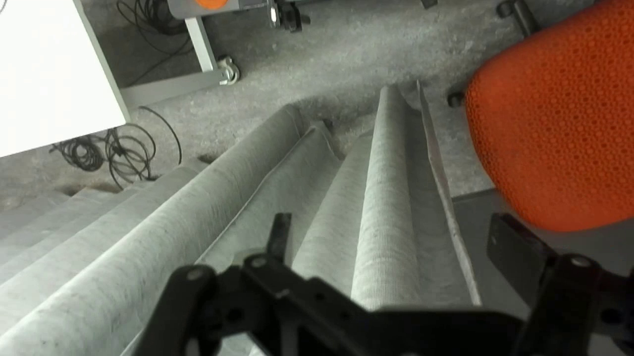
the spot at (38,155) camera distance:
1.696 meters
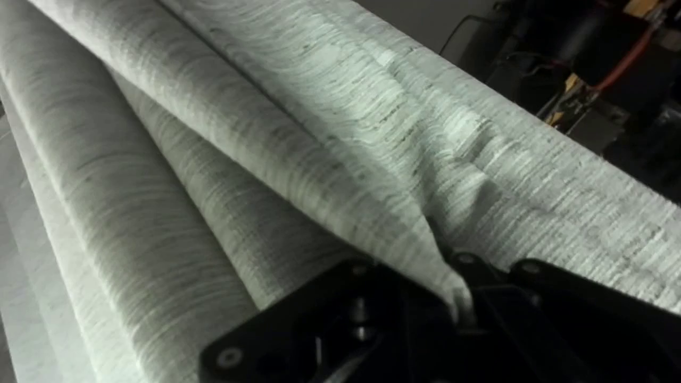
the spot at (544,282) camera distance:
0.113 meters
